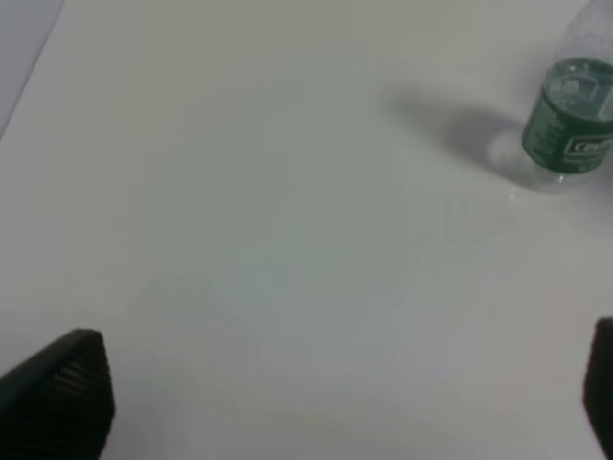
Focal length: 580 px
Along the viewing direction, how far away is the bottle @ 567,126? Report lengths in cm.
I'd estimate 35.1 centimeters.
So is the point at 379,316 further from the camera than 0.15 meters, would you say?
yep
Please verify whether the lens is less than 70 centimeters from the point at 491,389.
yep
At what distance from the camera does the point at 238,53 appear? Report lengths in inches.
It's roughly 20.6 inches from the lens.
